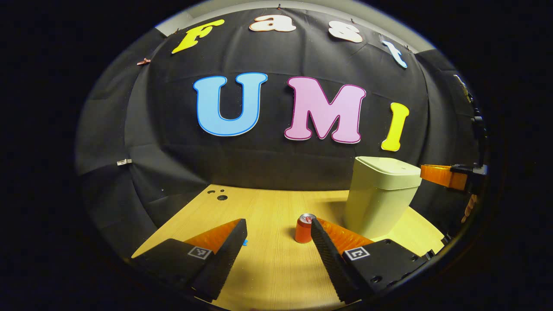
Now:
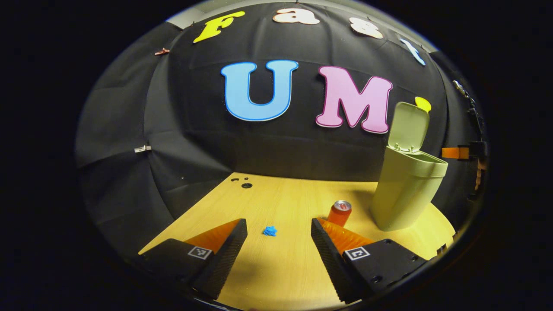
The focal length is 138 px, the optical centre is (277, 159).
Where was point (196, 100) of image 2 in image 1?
[172, 115]
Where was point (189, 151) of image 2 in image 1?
[167, 164]
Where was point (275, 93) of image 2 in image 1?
[244, 108]
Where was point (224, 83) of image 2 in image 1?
[196, 98]
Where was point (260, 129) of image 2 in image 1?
[231, 143]
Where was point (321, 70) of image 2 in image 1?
[290, 81]
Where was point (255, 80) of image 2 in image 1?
[226, 94]
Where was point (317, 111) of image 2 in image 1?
[286, 124]
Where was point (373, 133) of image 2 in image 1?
[343, 143]
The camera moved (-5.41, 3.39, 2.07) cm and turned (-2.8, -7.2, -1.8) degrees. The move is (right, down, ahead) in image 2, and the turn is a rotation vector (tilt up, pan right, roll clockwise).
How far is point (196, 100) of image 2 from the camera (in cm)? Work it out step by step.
Same point in image 1: (172, 115)
Lens distortion: too large to triangulate
Estimated depth ≈ 54.3 cm
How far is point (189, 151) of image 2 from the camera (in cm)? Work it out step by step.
Same point in image 1: (167, 164)
Lens distortion: too large to triangulate
Estimated depth ≈ 65.0 cm
